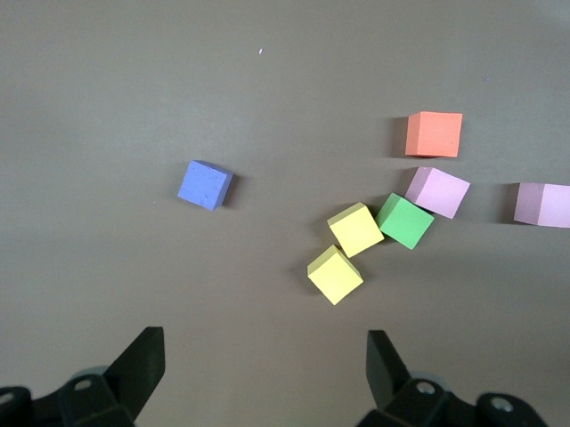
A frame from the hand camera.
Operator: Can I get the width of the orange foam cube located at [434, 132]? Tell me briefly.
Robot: Maybe 7.3 cm.
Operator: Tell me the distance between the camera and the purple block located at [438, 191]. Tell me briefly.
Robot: The depth is 51.2 cm.
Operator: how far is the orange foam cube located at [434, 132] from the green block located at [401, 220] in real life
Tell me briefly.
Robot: The distance is about 13.6 cm.
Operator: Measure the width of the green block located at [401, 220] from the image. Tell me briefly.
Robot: About 7.3 cm.
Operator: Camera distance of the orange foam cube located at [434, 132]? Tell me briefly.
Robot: 50.1 cm or so.
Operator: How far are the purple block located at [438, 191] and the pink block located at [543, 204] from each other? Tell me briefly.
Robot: ~15.6 cm
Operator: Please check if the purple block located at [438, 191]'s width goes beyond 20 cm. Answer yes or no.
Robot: No.
